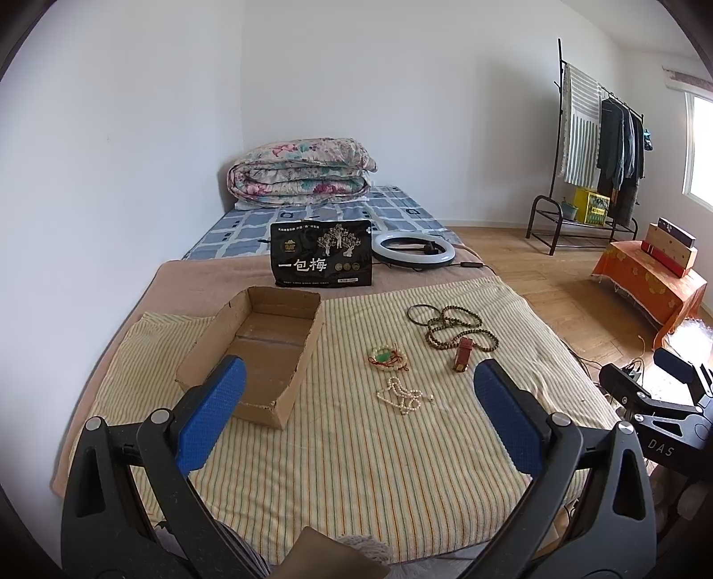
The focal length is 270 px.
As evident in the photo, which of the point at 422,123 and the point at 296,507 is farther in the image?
the point at 422,123

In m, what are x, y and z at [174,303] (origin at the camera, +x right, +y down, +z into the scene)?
(-0.444, 0.055, 0.559)

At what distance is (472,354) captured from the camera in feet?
1.473

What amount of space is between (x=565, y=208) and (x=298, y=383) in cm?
221.5

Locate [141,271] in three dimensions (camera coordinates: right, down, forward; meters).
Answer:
(-0.598, -0.024, 0.589)

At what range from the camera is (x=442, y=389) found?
38.9 centimetres

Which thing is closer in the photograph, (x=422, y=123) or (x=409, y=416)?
(x=409, y=416)

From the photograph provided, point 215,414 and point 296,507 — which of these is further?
point 296,507

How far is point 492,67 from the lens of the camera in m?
1.388

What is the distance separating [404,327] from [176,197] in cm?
85.5

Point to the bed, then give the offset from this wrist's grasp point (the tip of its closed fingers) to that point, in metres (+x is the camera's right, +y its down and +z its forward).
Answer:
[356,468], offset (-0.001, 0.197, 0.152)

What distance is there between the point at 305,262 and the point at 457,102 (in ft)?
5.672

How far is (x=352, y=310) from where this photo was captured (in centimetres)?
56.3

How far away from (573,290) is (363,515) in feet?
5.303

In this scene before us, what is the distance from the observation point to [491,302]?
22.81 inches

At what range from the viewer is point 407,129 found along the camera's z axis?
5.354 ft

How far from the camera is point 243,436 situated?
0.309 metres

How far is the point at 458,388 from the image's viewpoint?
0.389 metres

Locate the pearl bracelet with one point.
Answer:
(403, 396)
